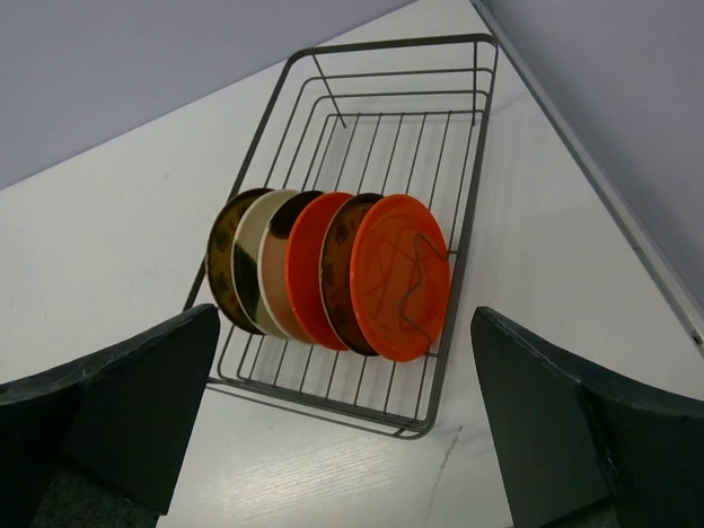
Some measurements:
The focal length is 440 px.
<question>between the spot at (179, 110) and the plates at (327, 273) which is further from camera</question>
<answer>The spot at (179, 110).</answer>
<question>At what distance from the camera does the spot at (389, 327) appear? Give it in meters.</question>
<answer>0.377 m.</answer>
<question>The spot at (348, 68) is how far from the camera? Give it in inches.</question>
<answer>25.9 in.</answer>
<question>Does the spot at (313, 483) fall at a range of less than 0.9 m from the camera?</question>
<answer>Yes.</answer>
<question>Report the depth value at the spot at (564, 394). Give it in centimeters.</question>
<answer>8.1 cm.</answer>
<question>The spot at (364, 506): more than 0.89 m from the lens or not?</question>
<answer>No.</answer>
